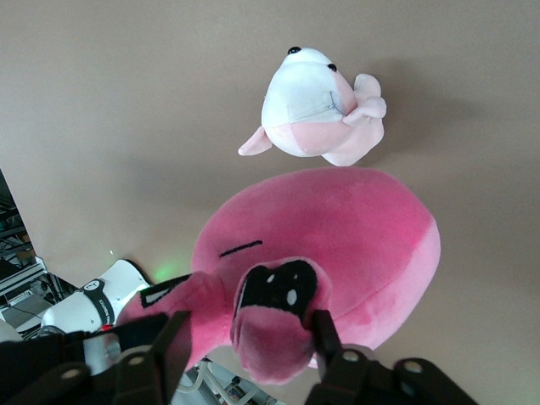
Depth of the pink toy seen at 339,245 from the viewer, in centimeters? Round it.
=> 20
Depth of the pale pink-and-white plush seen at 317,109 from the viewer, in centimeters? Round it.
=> 32
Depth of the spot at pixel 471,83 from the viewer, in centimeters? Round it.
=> 38
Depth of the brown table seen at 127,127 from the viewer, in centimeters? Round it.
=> 73
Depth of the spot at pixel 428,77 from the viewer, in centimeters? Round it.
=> 40
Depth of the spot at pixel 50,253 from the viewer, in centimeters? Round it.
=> 129
